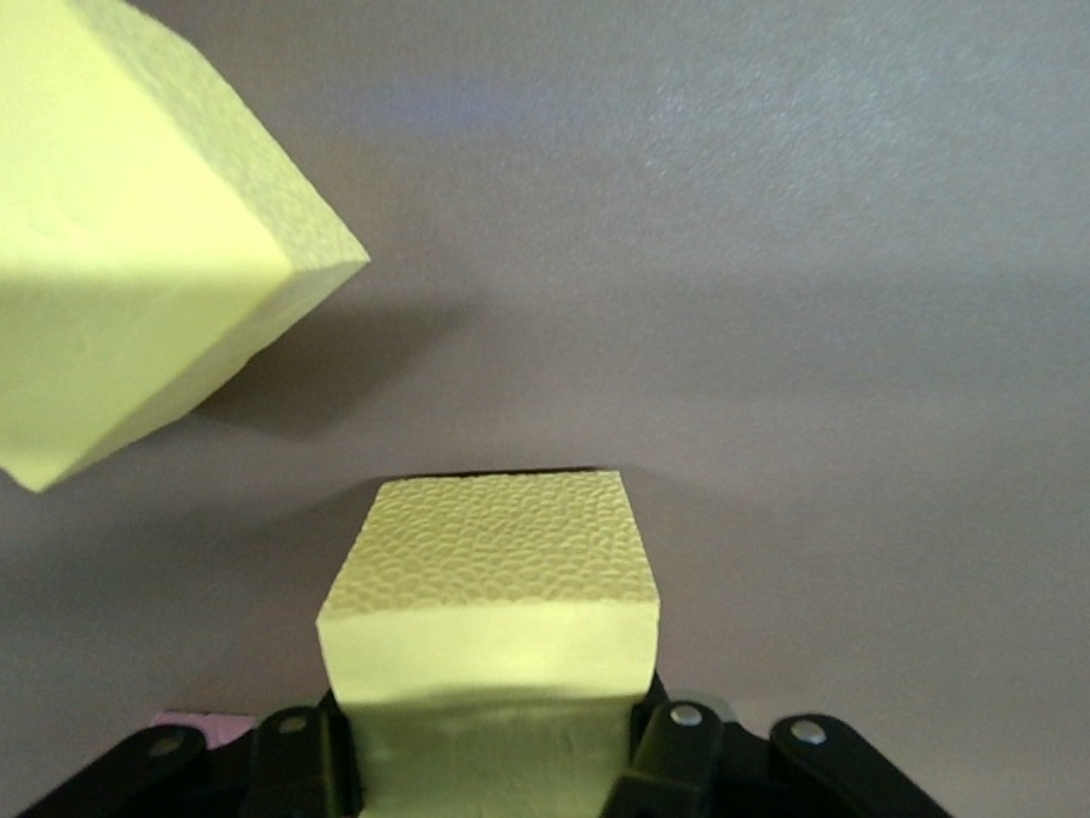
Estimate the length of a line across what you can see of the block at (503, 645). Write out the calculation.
Real size ~ 5.7 cm
Edges: (322, 645), (656, 645)
Size in pixels = 656 - 322 = 334 px
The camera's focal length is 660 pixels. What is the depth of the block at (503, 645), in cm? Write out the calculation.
Distance from the camera = focal length * real size / size in pixels = 660 * 5.7 / 334 = 11.3 cm
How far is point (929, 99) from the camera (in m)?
0.158
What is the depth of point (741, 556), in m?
0.187
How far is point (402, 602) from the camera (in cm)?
11.3
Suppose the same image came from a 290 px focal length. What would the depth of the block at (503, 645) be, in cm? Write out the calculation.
Distance from the camera = focal length * real size / size in pixels = 290 * 5.7 / 334 = 4.9 cm
